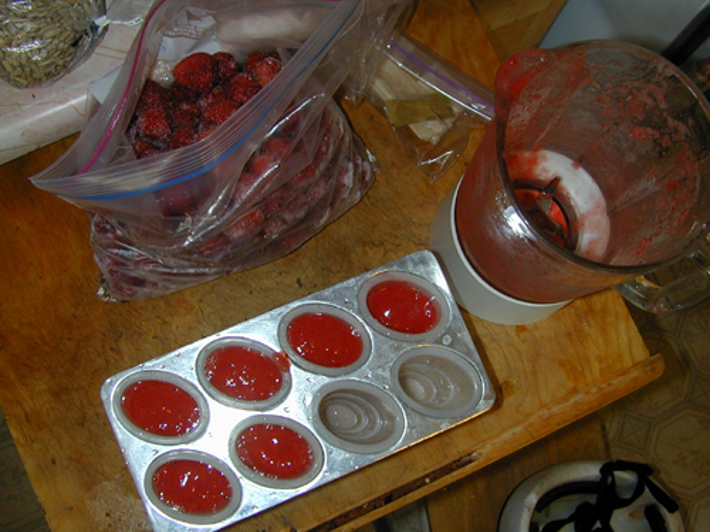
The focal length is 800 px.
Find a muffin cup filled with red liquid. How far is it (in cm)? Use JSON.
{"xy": [192, 487], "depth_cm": 56.7}
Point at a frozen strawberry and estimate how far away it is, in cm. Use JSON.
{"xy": [196, 71], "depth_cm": 59.6}
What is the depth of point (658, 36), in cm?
75.7
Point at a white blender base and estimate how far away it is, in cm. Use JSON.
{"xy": [473, 281], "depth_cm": 60.7}
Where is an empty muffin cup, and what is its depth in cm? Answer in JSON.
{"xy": [358, 416], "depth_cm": 62.0}
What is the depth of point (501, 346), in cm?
64.4
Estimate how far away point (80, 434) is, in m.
0.597
